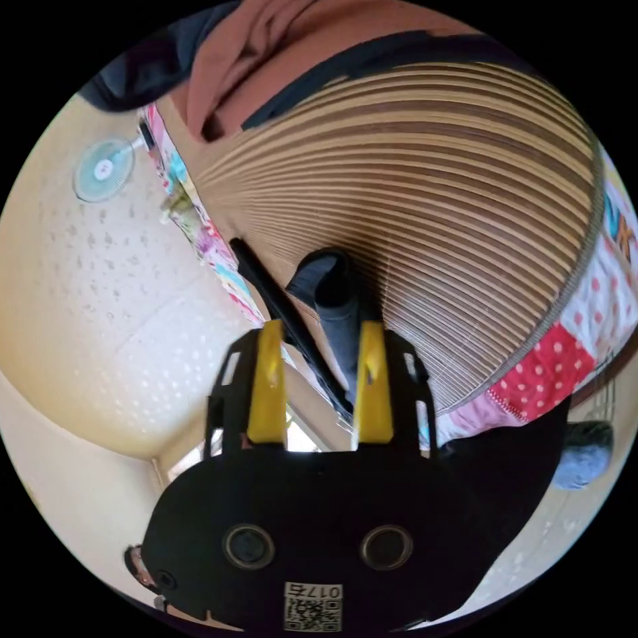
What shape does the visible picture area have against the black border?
Roughly circular, like a fisheye view
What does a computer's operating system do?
It manages the computer's hardware and lets other programs run on it.
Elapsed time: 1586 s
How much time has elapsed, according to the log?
1586 seconds
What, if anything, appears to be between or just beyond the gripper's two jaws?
A dark, folded or rolled piece of fabric appears between the jaws.
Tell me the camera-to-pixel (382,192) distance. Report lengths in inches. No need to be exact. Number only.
3
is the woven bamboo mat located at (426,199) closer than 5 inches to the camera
yes
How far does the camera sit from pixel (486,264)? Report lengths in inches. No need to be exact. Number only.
3
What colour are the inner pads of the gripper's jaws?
Yellow
